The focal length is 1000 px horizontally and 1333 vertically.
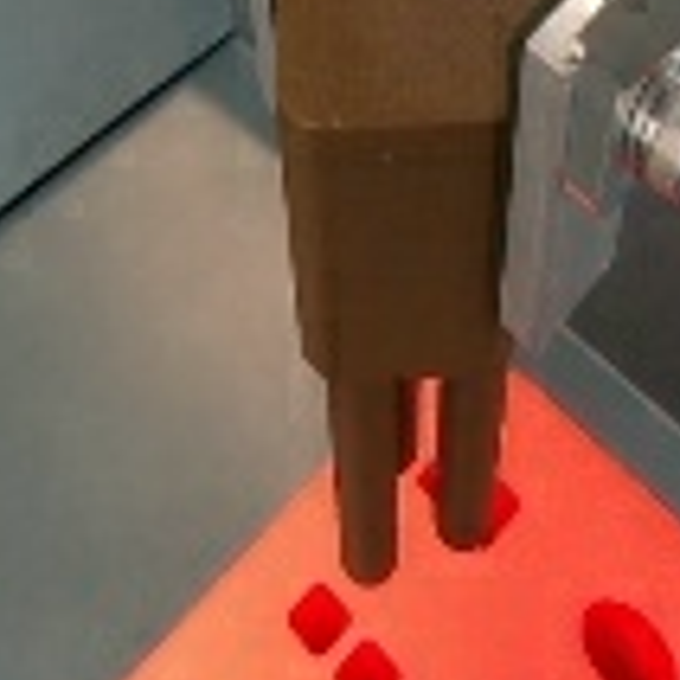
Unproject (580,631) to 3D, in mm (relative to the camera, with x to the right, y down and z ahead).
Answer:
(87, 79, 357)

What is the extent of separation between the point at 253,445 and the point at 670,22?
36.5 centimetres

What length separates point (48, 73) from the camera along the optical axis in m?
0.534

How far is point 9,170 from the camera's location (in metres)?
0.528

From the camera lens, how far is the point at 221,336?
1.607 ft

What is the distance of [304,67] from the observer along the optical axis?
12.4 cm

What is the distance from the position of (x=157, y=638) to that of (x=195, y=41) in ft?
0.911

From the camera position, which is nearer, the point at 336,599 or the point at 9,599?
the point at 336,599

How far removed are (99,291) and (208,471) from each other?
0.336 ft

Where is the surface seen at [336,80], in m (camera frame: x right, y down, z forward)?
(0.000, -0.024, 0.122)

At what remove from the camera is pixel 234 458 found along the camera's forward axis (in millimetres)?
455

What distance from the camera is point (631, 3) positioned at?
0.107m

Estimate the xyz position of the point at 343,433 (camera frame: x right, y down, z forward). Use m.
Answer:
(0.001, 0.012, 0.167)

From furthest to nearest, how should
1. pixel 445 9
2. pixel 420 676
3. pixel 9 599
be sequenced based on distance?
pixel 9 599
pixel 420 676
pixel 445 9

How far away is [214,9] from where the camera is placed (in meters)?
0.583

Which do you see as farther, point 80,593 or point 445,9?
point 80,593

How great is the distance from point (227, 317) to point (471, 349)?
0.359m

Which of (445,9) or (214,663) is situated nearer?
(445,9)

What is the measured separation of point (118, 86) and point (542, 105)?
0.476 meters

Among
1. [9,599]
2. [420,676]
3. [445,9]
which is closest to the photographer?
[445,9]

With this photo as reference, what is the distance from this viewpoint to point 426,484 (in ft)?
1.303

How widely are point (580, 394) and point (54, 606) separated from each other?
247 millimetres

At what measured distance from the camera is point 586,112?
11.0 cm
